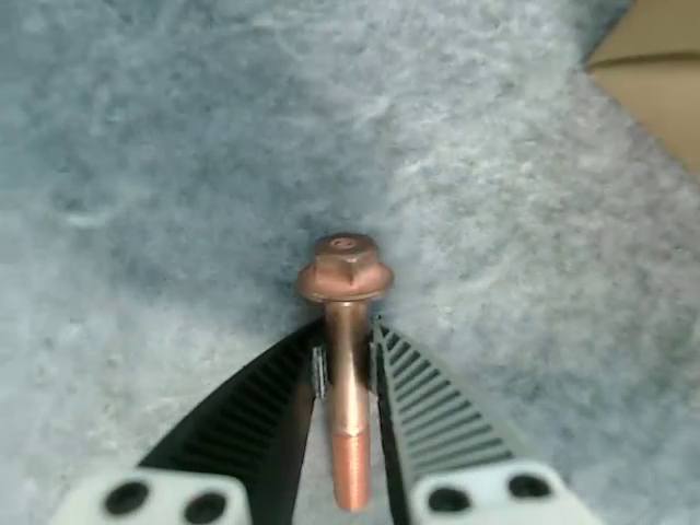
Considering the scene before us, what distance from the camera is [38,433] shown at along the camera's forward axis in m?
0.13

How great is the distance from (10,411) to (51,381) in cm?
1.4

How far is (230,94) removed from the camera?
11.0 centimetres

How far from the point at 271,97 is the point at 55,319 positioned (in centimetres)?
7.5

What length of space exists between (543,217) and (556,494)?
0.238 feet

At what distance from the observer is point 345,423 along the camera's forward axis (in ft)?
0.41

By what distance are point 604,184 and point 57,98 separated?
5.09 inches

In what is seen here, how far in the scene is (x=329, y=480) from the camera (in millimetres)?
142

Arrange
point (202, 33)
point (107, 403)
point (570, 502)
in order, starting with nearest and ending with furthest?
point (570, 502)
point (202, 33)
point (107, 403)

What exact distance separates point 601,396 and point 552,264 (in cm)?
4.5

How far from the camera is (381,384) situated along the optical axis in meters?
0.11

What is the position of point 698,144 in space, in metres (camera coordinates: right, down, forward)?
(0.081, -0.027, 0.114)

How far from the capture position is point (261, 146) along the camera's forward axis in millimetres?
114

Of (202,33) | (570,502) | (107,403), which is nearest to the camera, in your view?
(570,502)

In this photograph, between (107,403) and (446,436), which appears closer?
(446,436)

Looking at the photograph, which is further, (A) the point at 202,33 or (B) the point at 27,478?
(B) the point at 27,478

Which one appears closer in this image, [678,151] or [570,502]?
[570,502]

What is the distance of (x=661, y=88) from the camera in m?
0.11

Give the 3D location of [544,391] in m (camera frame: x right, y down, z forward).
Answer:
(0.055, 0.036, 0.140)

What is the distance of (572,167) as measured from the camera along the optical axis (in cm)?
12.3

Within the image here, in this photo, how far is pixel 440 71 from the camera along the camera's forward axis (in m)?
0.11

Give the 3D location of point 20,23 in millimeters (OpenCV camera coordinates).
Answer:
(-69, -50, 102)

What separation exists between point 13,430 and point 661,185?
178 millimetres
